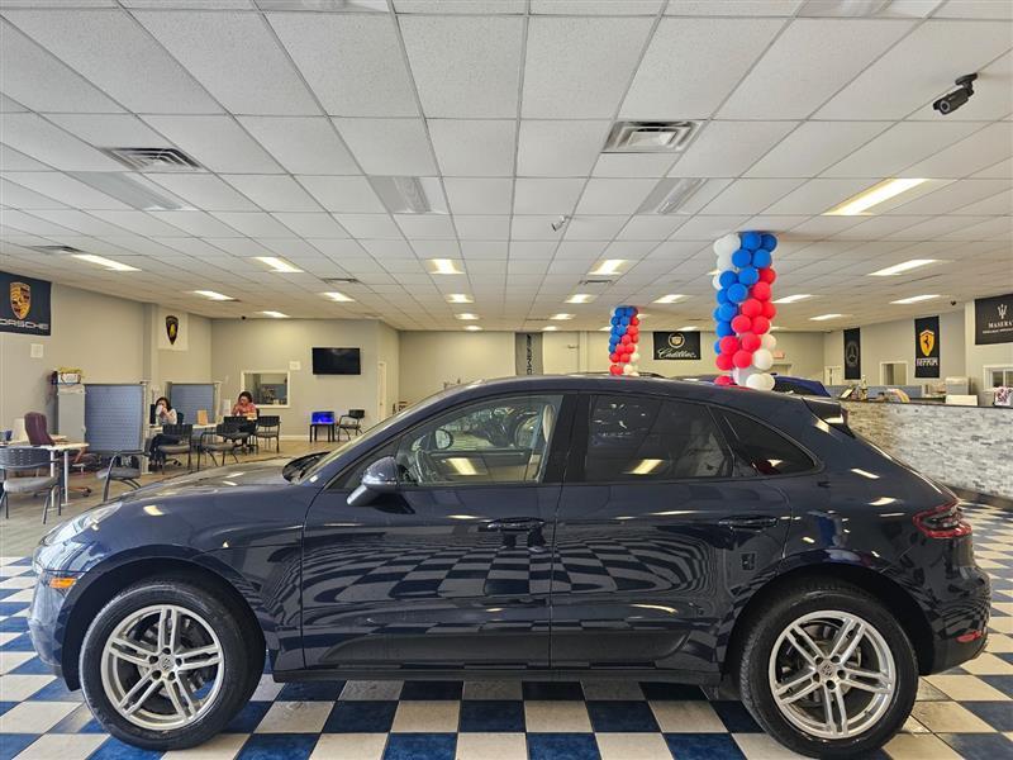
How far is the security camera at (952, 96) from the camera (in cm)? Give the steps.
Edge pixels: (978, 73), (938, 113)
True size ≈ 32.3 cm
Size in pixels = √((978 - 938)² + (113 - 73)²) = 57 px
Focal length ≈ 510 px
Distance from the camera = focal length · true size / size in pixels = 510 · 32.3 / 57 = 289.0 cm
